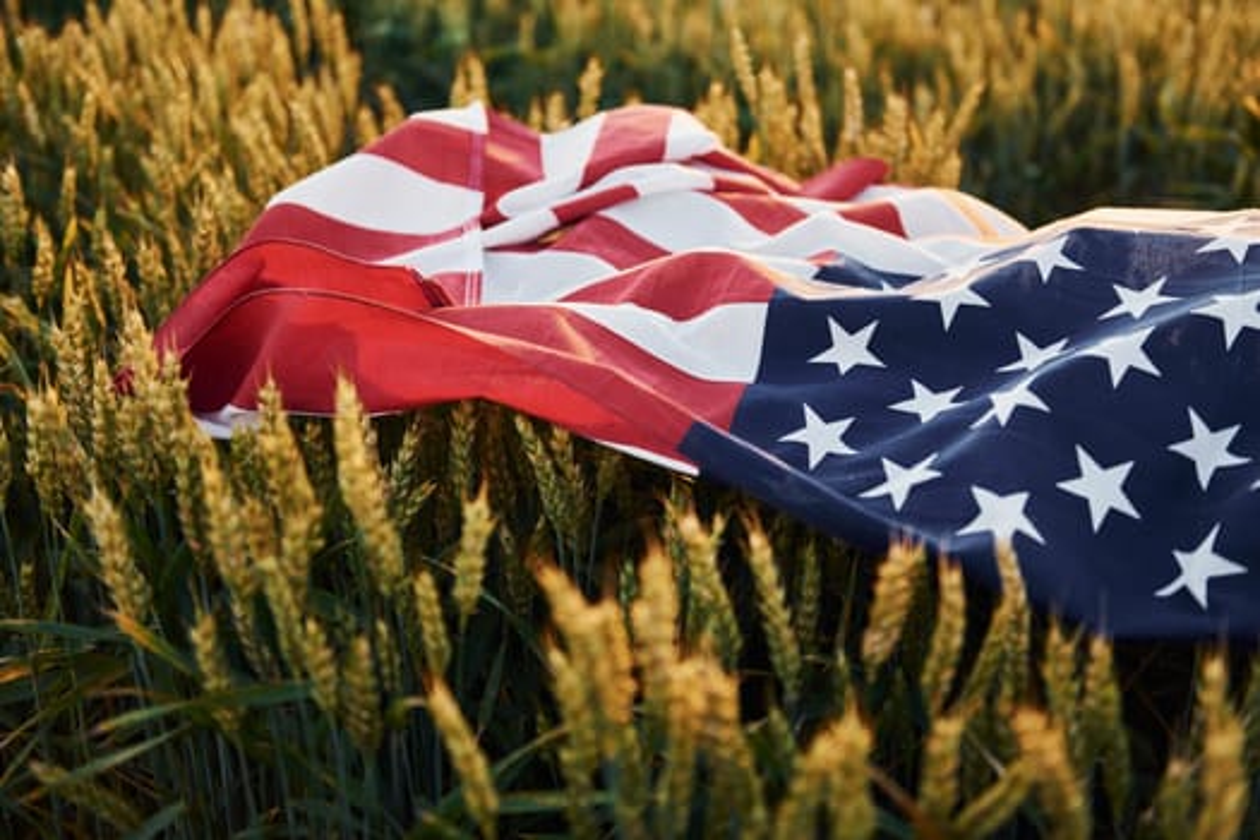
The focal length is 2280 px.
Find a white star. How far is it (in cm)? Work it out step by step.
Position in the image: (1100, 488)
Edge pixels: (1076, 447), (1134, 517)
Size in pixels = √((1134 − 1076)² + (517 − 447)²) = 91 px
Physical size ≈ 5.3 cm
Depth = focal length × physical size ÷ size in pixels = 2280 × 5.3 ÷ 91 = 132.8 cm
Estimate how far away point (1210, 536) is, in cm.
130.3
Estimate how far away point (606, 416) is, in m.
1.389
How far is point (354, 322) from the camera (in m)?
1.475
